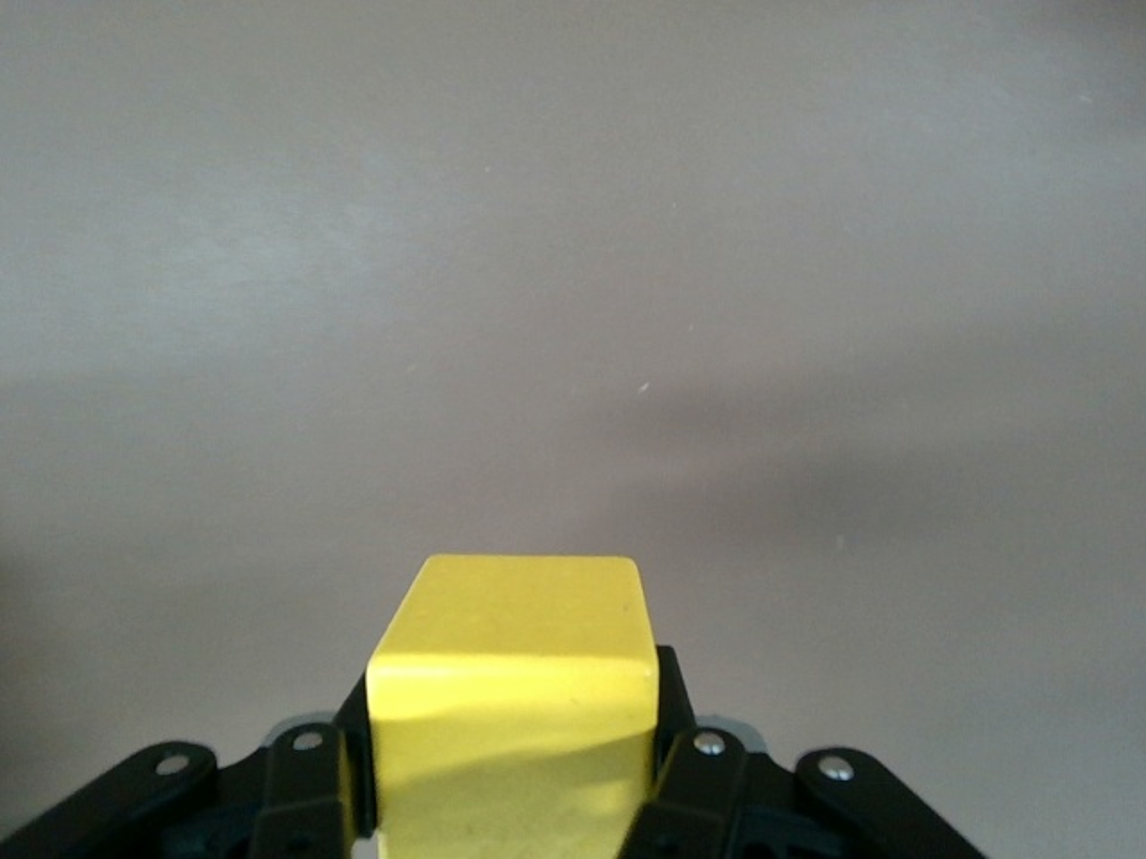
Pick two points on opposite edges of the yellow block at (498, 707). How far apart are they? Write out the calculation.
Physical span ≈ 5.0 cm
Opposite edges: (369, 707), (656, 707)
Span in the image = 656 − 369 = 287 px
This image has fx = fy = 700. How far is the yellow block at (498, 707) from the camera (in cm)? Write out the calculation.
Depth = focal length × physical span / span in the image = 700 × 5.0 / 287 = 12.2 cm
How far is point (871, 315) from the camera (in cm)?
38.9
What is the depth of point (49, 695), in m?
0.420
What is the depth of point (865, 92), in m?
0.367
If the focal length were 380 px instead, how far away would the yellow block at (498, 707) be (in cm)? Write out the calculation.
Depth = focal length × physical span / span in the image = 380 × 5.0 / 287 = 6.6 cm
